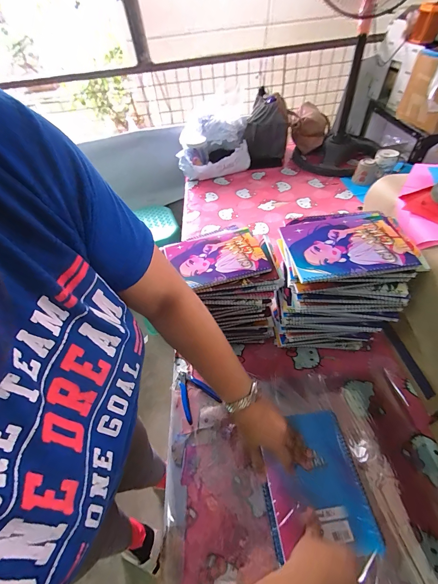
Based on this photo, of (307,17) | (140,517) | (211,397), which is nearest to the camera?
(211,397)

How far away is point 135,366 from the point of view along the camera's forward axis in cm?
31.3

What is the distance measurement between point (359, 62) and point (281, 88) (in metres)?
0.359

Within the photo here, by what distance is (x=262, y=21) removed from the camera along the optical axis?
2.015m

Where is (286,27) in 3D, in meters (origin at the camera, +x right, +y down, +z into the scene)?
(0.473, -1.862, 1.905)

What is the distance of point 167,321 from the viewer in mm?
402

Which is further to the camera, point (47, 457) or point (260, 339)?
point (260, 339)

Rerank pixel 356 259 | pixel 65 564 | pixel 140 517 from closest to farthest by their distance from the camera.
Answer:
pixel 65 564, pixel 356 259, pixel 140 517

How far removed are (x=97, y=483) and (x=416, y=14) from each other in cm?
174.1

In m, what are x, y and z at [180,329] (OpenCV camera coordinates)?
(-0.057, 0.055, 0.403)

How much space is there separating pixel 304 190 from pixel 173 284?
3.179ft

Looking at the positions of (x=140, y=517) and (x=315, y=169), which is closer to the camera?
(x=140, y=517)

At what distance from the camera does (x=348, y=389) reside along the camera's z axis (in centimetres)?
59.8

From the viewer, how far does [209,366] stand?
0.423m

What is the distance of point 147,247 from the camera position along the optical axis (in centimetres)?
33.5

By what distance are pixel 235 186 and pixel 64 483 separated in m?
1.187

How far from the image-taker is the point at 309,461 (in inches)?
18.40

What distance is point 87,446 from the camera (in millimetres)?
247

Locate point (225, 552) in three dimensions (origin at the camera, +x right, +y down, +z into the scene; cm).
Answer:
(1.0, 42.4, 44.0)

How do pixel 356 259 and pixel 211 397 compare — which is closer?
pixel 356 259

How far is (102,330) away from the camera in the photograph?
27.3cm

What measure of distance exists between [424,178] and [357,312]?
32.1 centimetres

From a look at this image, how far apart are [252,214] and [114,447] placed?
3.052ft
